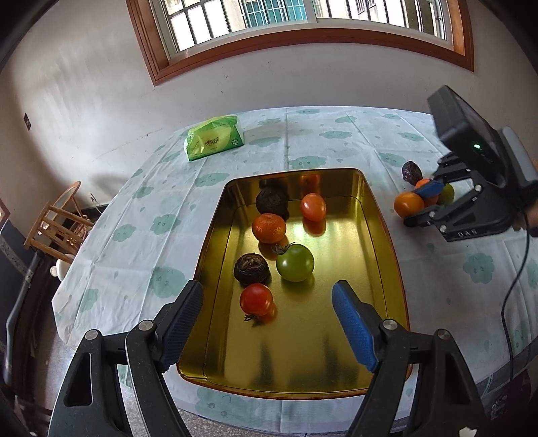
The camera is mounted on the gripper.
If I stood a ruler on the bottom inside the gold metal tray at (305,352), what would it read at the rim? 44mm
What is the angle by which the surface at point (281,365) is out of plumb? 90°
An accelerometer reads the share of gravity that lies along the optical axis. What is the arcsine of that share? 45°
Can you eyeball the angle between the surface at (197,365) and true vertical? 3°
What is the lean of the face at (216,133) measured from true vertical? 26°
